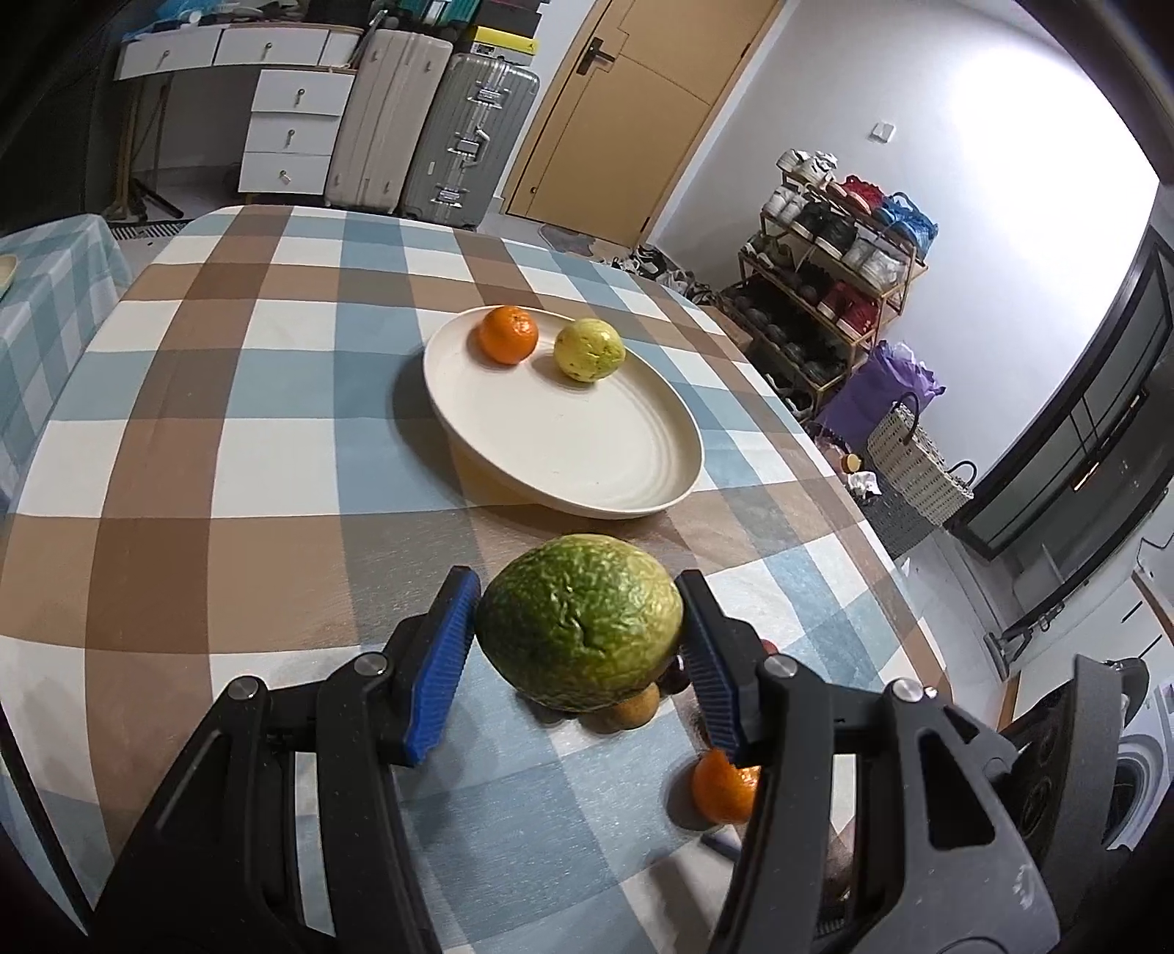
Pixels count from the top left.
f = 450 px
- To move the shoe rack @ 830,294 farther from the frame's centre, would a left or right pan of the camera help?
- Left.
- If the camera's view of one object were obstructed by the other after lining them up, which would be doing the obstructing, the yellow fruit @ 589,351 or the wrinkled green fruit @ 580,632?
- The wrinkled green fruit.
